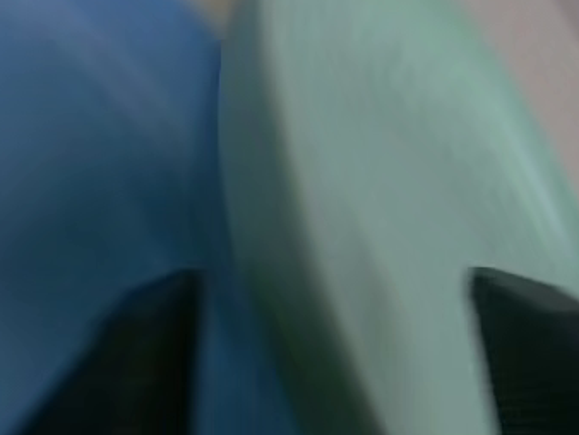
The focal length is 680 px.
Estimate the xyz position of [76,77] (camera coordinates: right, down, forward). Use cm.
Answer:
(-4.5, -2.9, 14.1)

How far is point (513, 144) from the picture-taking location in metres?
0.240

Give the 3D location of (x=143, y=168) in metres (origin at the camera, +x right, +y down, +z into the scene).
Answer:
(-0.031, -0.010, 0.144)

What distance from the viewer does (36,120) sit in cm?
13.3

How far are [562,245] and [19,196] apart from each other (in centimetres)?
18.3

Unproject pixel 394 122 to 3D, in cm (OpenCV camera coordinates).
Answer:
(3.2, -2.9, 20.5)

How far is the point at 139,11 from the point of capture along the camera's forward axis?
152mm

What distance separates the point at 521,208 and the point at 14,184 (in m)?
0.168

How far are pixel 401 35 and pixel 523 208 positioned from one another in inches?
2.85

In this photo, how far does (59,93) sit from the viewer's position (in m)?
0.138

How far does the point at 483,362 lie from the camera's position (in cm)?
9.6

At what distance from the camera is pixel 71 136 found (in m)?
0.137

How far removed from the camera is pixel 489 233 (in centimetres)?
21.6

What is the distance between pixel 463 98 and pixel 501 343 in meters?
0.152

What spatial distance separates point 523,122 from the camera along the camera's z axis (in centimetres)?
24.9

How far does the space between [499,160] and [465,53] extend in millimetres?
40

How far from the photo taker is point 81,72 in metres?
0.142
